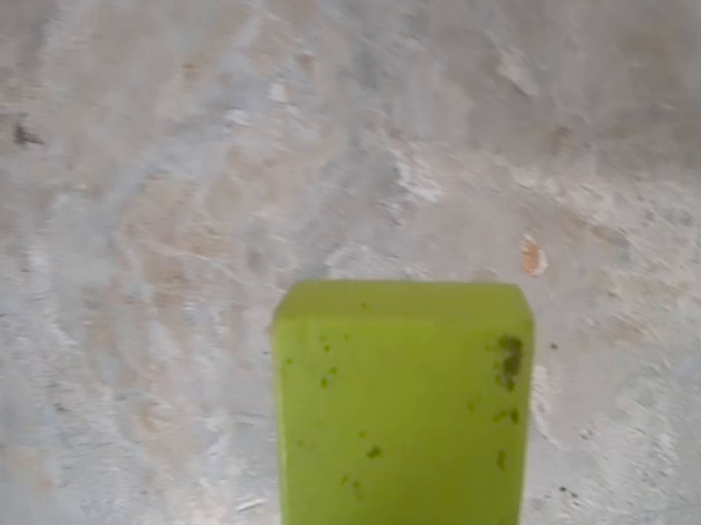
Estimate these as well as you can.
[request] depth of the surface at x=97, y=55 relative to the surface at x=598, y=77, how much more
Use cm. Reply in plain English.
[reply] The surface at x=97, y=55 is farther by 3.8 cm.
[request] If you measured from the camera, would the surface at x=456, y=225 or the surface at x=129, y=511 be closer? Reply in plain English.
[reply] Pretty sure it's the surface at x=456, y=225.
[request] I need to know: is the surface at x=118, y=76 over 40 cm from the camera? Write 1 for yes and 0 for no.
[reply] 0
